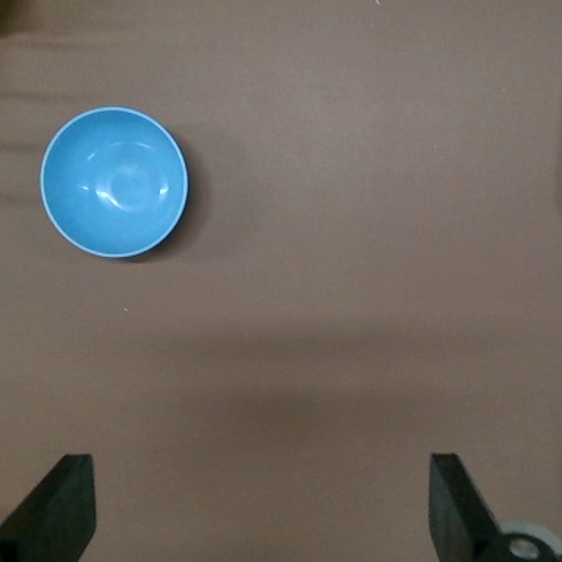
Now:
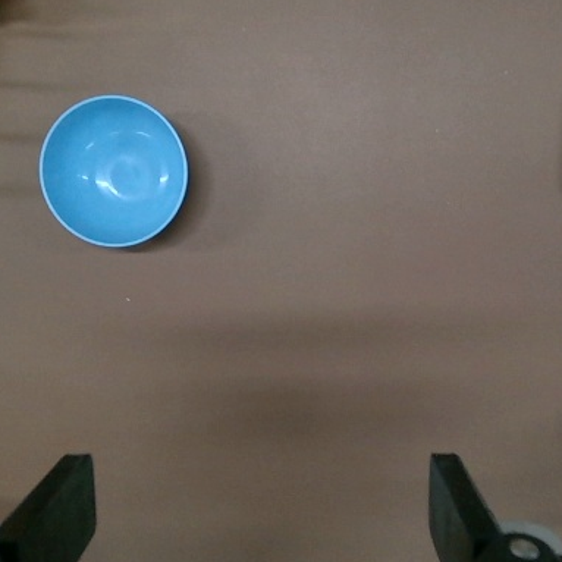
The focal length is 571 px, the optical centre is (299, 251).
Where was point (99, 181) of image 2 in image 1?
[99, 191]
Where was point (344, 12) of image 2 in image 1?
[344, 28]
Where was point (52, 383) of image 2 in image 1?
[48, 392]
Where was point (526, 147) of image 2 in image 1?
[523, 164]
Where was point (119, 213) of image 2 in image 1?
[119, 223]
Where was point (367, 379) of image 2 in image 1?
[363, 392]
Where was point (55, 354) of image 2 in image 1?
[52, 363]
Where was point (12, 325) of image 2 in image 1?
[10, 333]
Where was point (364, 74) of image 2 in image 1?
[364, 89]
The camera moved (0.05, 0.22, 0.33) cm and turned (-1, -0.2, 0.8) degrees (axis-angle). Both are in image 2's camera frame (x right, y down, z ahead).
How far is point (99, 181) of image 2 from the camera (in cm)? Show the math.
In image 1: (99, 191)
Lens distortion: small
Without the rotation = (99, 191) rotated by (1, 0.2, -0.8) degrees = (100, 184)
Shift in y = 184 − 181 = 3 px, too small to triangulate
Depth ≈ 54.8 cm
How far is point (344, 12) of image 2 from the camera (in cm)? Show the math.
In image 1: (344, 28)
Lens distortion: small
Without the rotation = (344, 28) rotated by (1, 0.2, -0.8) degrees = (343, 16)
Shift in y = 16 − 12 = 4 px, too small to triangulate
Depth ≈ 53.4 cm
